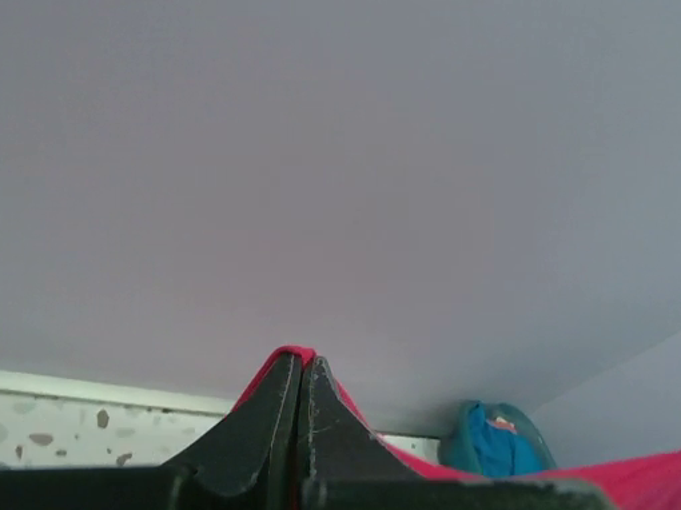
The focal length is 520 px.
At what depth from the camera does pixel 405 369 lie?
71.0 cm

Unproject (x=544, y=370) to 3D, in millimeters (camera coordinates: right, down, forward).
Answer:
(329, 187, 837)

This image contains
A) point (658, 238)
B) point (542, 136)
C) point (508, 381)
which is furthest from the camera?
point (508, 381)

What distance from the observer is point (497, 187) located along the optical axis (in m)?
0.465

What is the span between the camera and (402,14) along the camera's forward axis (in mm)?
321

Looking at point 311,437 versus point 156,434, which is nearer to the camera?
point 311,437

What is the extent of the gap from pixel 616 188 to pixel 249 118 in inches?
14.33

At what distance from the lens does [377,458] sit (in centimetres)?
7.6

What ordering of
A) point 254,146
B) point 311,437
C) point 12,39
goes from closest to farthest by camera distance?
point 311,437
point 12,39
point 254,146

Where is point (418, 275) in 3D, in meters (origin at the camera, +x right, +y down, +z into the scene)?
(0.081, 0.022, 0.542)

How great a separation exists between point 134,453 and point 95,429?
0.047 metres

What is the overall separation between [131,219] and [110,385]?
0.252 meters

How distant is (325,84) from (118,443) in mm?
416

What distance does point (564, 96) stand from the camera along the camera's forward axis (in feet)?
1.318

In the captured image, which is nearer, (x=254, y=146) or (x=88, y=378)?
(x=254, y=146)

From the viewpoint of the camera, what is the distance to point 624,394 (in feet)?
2.893

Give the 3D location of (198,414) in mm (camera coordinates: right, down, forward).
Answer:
(-169, 189, 605)

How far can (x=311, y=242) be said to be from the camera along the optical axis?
0.462 metres

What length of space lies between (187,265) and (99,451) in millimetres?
225

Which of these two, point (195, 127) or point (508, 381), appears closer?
point (195, 127)

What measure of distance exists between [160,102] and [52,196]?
0.360 ft

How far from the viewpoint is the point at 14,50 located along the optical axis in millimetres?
282

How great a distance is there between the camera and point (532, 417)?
3.252 ft
